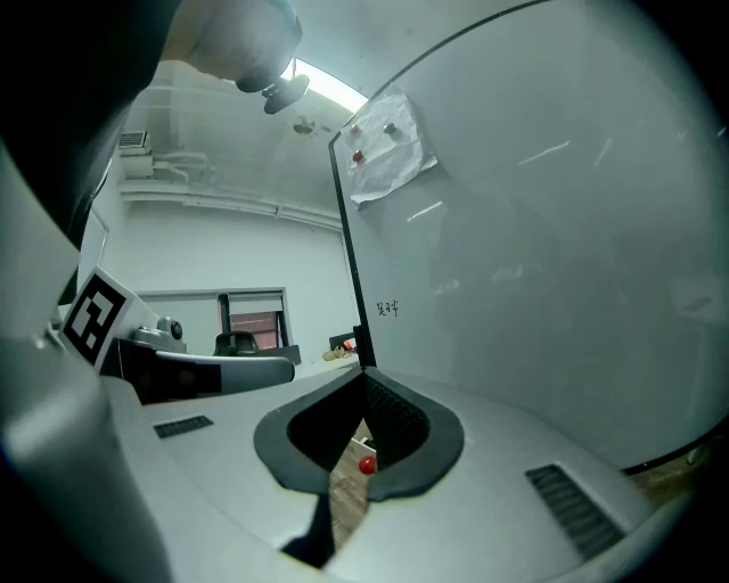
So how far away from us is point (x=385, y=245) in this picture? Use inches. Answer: Looks like 12.4 in.
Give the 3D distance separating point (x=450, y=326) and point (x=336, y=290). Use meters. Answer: Around 2.503 m, point to point.
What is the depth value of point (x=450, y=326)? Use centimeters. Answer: About 23.3 cm from the camera.
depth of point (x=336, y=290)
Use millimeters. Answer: It's 2670 mm away.
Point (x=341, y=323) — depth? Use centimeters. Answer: Depth: 254.2 cm.
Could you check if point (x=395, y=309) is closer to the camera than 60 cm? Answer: yes
